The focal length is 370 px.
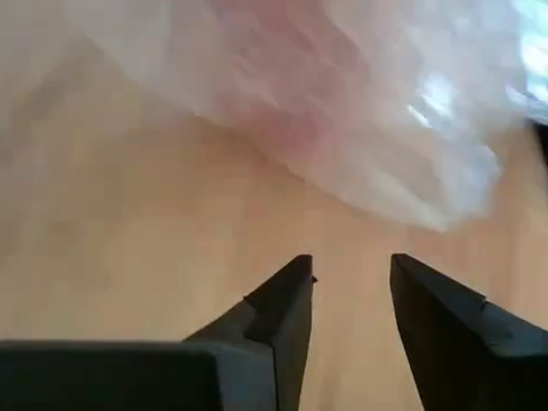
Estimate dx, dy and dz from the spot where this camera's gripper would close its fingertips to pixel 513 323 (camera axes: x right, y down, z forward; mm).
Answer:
(22, 1, -47)

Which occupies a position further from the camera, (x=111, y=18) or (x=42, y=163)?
(x=111, y=18)

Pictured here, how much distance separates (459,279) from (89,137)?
0.21m

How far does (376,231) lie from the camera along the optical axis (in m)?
0.20

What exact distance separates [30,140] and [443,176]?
0.751ft

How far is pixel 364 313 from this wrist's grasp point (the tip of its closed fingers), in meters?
0.07

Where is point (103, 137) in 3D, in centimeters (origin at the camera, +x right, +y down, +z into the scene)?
(-8.9, -3.6, 20.4)

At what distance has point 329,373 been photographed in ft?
0.51

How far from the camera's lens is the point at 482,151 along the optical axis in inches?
9.21

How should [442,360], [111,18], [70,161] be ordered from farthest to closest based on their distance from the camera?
[111,18] → [70,161] → [442,360]

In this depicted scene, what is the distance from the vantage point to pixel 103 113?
0.21m

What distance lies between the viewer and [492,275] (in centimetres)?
18.9

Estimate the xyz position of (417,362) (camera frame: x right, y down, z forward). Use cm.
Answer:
(2.8, 3.1, 6.9)

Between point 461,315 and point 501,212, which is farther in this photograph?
point 501,212

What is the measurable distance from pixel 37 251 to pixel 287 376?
0.495 ft

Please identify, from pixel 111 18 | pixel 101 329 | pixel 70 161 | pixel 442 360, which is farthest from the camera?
pixel 111 18

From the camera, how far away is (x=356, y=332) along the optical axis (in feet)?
0.55

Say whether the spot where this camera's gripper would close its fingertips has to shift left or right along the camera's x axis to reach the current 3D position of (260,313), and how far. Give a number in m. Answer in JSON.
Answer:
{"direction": "left", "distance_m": 0.023}

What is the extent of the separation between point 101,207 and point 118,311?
0.171 feet

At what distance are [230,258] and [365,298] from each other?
0.07 m

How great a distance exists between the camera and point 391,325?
0.273ft

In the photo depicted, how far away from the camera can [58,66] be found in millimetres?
223

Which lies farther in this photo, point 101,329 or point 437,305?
point 101,329

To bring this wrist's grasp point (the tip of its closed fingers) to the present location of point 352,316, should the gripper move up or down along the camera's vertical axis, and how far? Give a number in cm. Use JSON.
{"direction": "down", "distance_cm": 3.2}

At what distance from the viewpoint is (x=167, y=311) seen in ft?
0.54

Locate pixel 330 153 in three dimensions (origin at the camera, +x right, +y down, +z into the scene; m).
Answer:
(0.034, -0.031, 0.217)

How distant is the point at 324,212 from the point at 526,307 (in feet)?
0.39
